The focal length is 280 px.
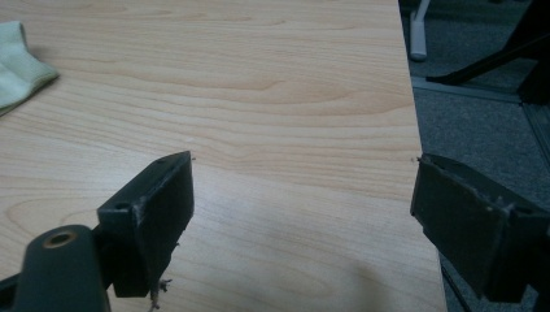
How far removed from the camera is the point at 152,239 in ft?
0.23

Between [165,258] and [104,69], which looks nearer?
[165,258]

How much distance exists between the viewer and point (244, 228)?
0.13m

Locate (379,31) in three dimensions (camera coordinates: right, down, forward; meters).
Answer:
(0.094, -0.111, 0.249)

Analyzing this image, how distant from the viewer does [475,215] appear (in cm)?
6.9

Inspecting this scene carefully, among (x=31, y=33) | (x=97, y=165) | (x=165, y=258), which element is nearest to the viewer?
(x=165, y=258)

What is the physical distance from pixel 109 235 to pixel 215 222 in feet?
0.23

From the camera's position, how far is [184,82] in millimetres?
204

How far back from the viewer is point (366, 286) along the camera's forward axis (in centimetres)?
11.4

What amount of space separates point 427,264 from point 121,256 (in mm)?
117

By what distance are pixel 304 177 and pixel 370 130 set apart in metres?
0.06

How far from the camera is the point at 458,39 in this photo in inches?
51.45

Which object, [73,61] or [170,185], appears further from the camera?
[73,61]

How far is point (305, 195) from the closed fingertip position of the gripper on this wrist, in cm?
3.2

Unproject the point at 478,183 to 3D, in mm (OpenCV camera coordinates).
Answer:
(53, 7, 72)

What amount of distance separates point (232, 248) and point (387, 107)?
0.13 metres

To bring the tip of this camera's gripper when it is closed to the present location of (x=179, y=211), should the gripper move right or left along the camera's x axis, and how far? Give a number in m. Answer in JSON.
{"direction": "left", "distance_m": 0.038}

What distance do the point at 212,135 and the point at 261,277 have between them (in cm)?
8.7

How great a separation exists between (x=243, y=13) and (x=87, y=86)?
0.16 meters

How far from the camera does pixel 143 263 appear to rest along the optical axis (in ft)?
0.22

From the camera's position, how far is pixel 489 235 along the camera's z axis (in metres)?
0.07

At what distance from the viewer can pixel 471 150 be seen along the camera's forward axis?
2.921ft

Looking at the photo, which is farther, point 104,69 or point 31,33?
point 31,33

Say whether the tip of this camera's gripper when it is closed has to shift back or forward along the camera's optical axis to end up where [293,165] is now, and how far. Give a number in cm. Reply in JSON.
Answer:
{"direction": "forward", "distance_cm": 4.1}

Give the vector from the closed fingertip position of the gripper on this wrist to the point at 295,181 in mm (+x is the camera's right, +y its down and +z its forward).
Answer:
(2, 5, 35)

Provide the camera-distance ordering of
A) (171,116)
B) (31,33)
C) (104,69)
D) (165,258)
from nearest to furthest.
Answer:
1. (165,258)
2. (171,116)
3. (104,69)
4. (31,33)

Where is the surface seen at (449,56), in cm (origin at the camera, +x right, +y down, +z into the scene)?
(75.7, -43.2, 120.4)
